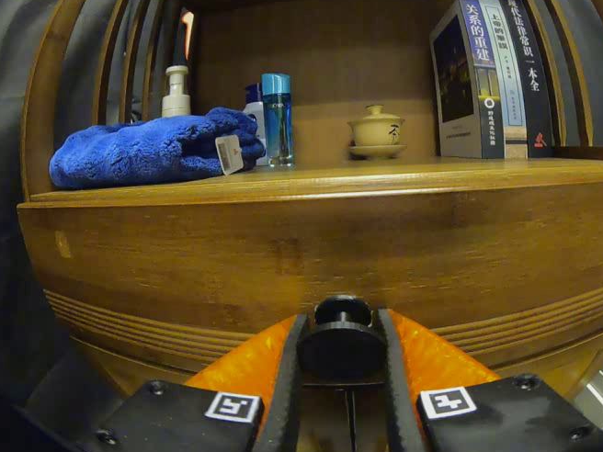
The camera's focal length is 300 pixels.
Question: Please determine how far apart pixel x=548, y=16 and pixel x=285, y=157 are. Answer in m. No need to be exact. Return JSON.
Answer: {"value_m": 0.43}

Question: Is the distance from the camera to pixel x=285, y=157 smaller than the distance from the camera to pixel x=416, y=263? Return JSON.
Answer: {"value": false}

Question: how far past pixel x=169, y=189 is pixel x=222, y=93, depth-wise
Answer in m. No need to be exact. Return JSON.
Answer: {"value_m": 0.33}

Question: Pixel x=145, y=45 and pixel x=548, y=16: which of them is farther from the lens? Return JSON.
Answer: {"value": "pixel x=145, y=45"}

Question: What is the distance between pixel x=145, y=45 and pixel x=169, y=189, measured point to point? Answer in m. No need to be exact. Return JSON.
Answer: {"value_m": 0.36}

